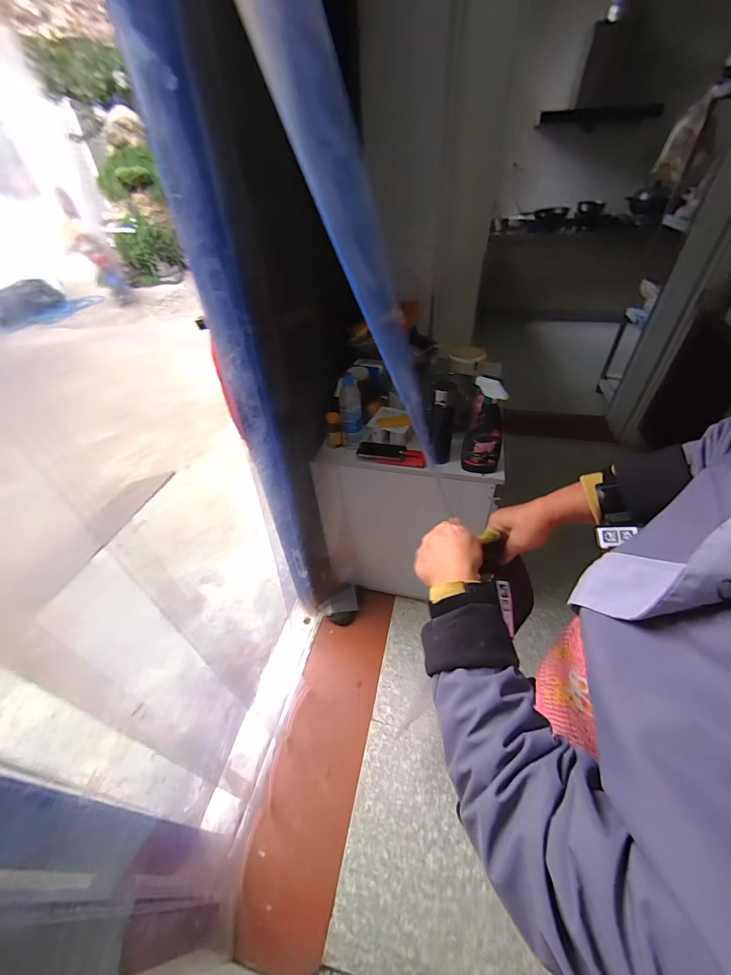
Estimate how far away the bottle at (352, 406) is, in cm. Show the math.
Opposite edges: (346, 372), (355, 449)
Real span: about 22.8 cm
Apparent span = sqrt((355 - 346)^2 + (449 - 372)^2) = 78 px
Focal length: about 360 px
Depth = focal length * real span / apparent span = 360 * 22.8 / 78 = 105.2 cm
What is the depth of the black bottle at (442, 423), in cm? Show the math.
Opposite edges: (445, 381), (438, 464)
Real span: about 22.3 cm
Apparent span = sqrt((445 - 438)^2 + (464 - 381)^2) = 83 px
Depth = focal length * real span / apparent span = 360 * 22.3 / 83 = 96.7 cm
